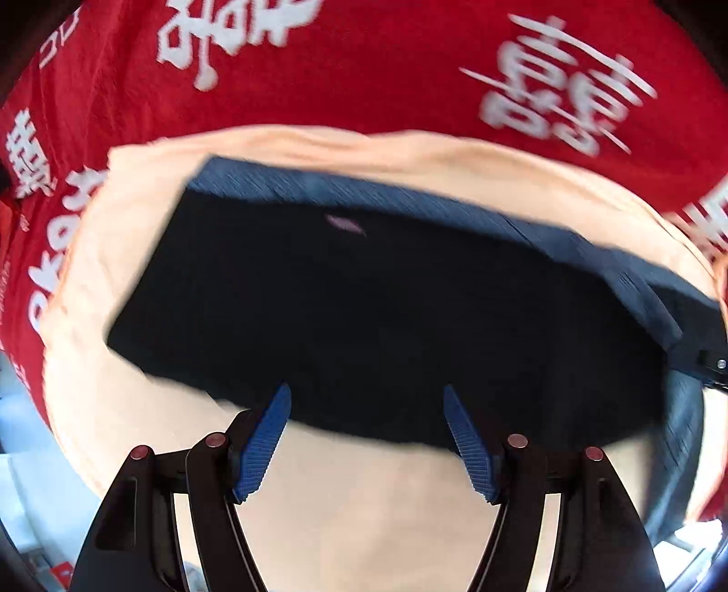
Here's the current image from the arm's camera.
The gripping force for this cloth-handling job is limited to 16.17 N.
Input: What's the range from the camera to the dark pants at (x=364, y=310)?
Output: 0.192m.
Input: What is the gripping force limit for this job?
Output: The gripping force limit is 16.17 N.
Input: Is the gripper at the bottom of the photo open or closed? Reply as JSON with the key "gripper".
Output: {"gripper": "open"}
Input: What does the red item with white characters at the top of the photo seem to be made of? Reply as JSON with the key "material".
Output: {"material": "fabric"}
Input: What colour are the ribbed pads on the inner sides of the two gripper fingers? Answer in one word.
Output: Blue
